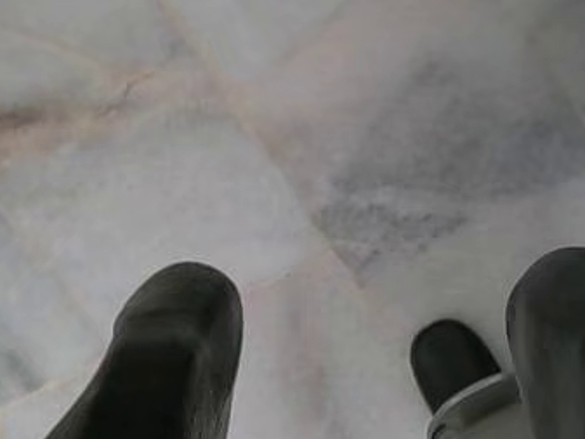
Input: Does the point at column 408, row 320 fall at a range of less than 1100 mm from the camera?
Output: yes
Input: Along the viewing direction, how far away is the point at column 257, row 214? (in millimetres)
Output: Estimated at 620 mm.
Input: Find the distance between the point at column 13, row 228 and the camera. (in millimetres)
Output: Looks like 644 mm.
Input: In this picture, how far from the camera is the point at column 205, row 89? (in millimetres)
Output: The depth is 624 mm.
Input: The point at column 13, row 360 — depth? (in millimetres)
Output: 647 mm from the camera.
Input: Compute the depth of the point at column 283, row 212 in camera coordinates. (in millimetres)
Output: Roughly 618 mm.
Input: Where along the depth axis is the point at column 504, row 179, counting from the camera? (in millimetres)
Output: About 602 mm from the camera.
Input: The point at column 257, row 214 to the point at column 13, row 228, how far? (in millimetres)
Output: About 227 mm, straight-line.
